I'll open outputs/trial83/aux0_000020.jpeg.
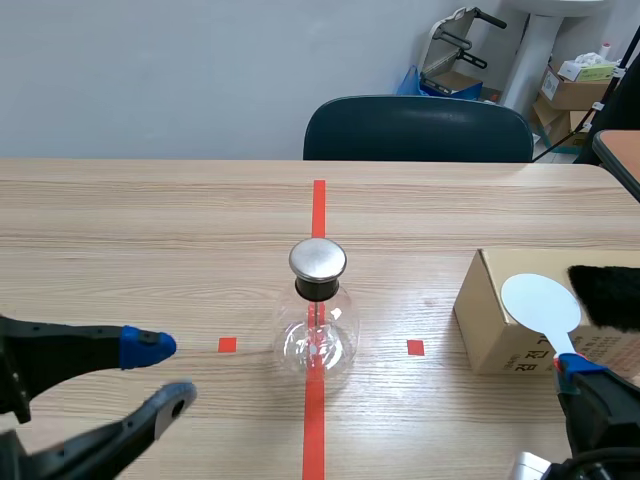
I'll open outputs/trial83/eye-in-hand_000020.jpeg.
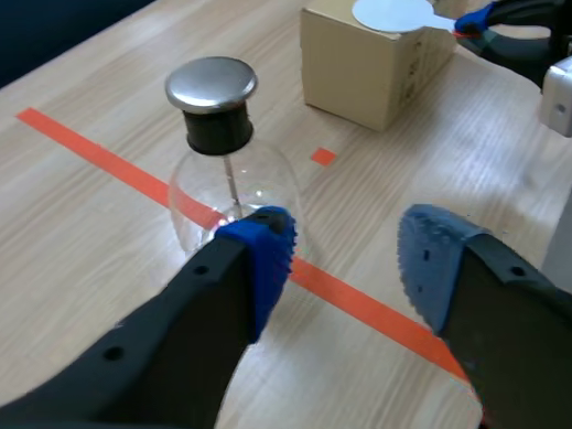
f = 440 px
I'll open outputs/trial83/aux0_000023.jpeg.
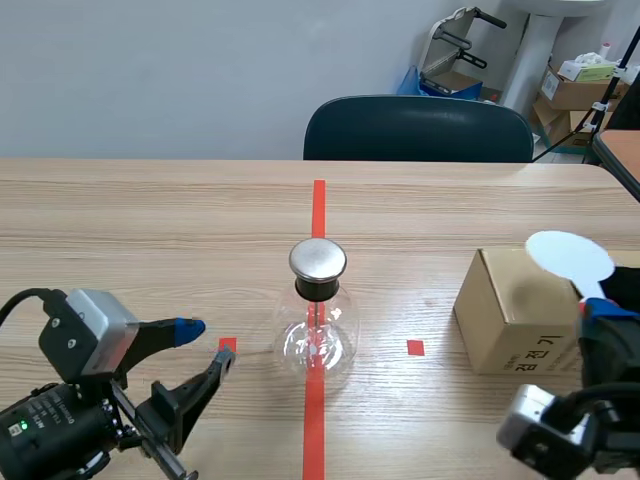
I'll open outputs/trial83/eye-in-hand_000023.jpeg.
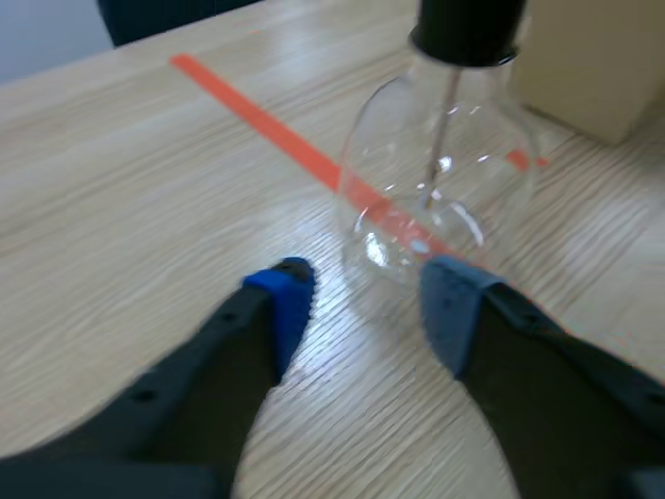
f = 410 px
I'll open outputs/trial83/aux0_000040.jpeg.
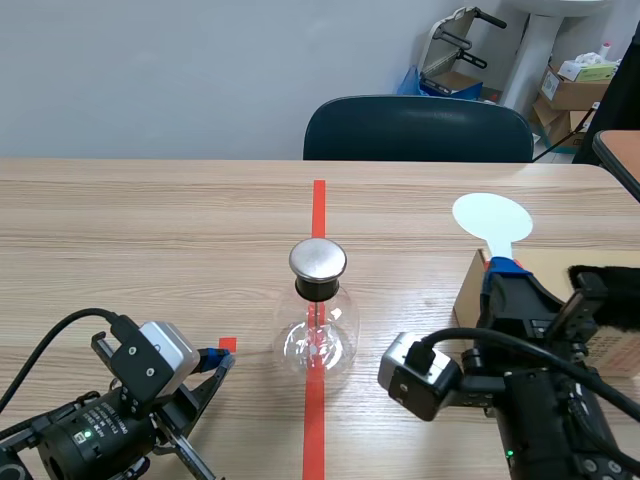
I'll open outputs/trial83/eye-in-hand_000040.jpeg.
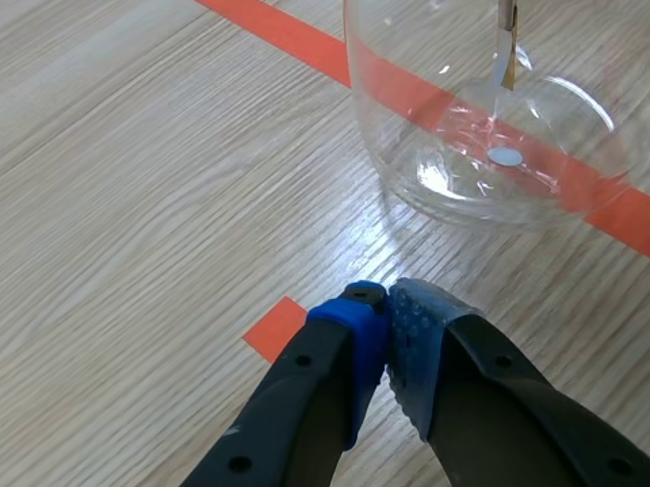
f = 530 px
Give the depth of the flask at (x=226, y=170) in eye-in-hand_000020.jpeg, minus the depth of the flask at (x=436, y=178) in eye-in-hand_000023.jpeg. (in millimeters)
98mm
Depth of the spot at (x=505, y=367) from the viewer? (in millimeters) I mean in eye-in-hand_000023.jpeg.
about 99mm
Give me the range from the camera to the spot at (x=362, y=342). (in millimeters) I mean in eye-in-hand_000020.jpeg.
about 295mm
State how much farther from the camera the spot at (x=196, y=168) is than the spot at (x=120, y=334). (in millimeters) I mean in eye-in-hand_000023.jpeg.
about 80mm
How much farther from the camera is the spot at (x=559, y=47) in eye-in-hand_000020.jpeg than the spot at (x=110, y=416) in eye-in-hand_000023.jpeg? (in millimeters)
225mm
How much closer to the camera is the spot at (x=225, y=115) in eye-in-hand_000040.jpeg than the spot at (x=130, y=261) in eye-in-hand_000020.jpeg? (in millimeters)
115mm
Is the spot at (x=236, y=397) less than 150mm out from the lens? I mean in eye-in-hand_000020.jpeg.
no
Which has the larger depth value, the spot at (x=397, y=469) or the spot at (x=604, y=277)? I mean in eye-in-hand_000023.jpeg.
the spot at (x=604, y=277)
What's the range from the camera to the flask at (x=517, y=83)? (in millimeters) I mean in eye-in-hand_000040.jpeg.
about 204mm
